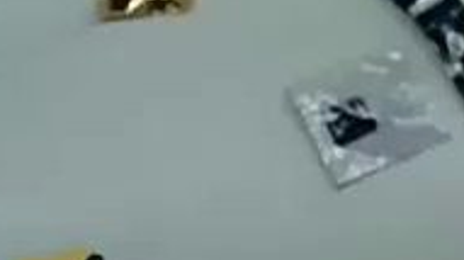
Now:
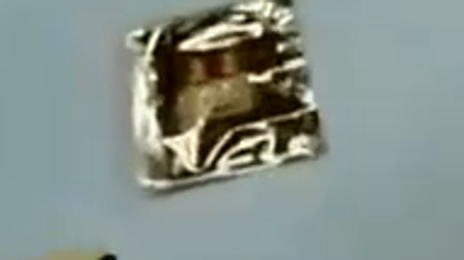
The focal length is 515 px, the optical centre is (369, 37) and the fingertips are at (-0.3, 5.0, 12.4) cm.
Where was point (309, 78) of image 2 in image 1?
out of view
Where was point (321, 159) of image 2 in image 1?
[189, 15]
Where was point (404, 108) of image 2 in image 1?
[239, 0]
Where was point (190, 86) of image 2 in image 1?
out of view
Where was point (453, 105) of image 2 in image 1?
[265, 2]
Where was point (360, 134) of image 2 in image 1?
[212, 10]
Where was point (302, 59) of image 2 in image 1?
out of view
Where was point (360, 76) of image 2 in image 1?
out of view
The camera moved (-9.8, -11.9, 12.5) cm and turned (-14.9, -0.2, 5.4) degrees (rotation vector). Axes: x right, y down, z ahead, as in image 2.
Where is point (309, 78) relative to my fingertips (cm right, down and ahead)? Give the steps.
Same point in image 1: out of view, so can't triangulate
Estimated depth ≈ 17.5 cm
Right of the camera = (x − centre x) × depth ÷ focal length = (309 − 369) × 17.5 ÷ 515 = -2.0 cm
Down from the camera = (y − centre y) × depth ÷ focal length = (78 − 37) × 17.5 ÷ 515 = 1.4 cm
Offset = (right, down, depth) − fingertips = (-2.0, 1.4, 17.5) − (-0.3, 5.0, 12.4) = (-1.7, -3.6, 5.1) cm
Would closing now pinch that exact spot? no
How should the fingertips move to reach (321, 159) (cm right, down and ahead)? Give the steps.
Same point in image 1: (189, 15)
Lens distortion: small
Corrected for the turn = (189, 15) rotated by (14.9, 0.2, -5.4) degrees = (176, -105)
Disparity in y = -105 − 159 = -264 px
Pixels from centre = -105 − 37 = -142 px
Depth = (focal length × move down − pixels from centre × move ahead) ÷ disparity = (515 × (-11.9) − (-142) × 12.5) ÷ (-264) = (-6128.5 − (-1775)) ÷ (-264) = -4353.5 ÷ (-264) = 16.5 cm
Right of the camera = (x − centre x) × depth ÷ focal length = (321 − 369) × 16.5 ÷ 515 = -1.5 cm
Down from the camera = (y − centre y) × depth ÷ focal length = (159 − 37) × 16.5 ÷ 515 = 3.9 cm
Offset = (right, down, depth) − fingertips = (-1.5, 3.9, 16.5) − (-0.3, 5.0, 12.4) = (-1.2, -1.1, 4.1) cm
Would closing now pinch that exact spot? no
